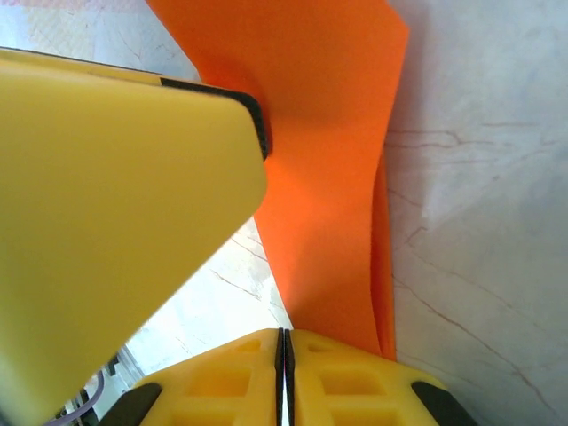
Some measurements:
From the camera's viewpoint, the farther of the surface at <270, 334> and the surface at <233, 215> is the surface at <270, 334>.
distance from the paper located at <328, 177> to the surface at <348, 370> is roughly 4 cm
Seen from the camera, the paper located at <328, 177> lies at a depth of 7 cm.
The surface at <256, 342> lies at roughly 8 cm from the camera.
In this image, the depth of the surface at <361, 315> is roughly 7 cm.
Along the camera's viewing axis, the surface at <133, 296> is 4 cm out.
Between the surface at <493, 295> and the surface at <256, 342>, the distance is 5 cm.
